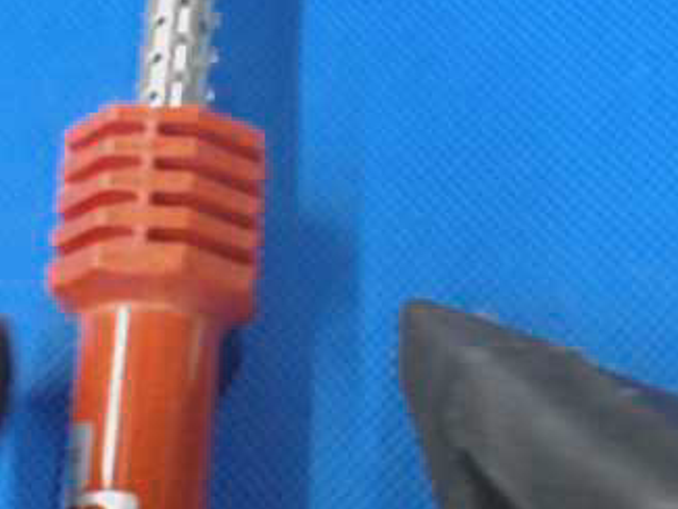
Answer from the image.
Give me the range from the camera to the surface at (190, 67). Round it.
6 inches.

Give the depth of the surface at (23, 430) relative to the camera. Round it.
6 inches.

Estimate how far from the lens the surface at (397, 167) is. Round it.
6 inches.

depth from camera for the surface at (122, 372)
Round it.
6 inches.

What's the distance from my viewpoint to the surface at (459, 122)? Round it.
6 inches.

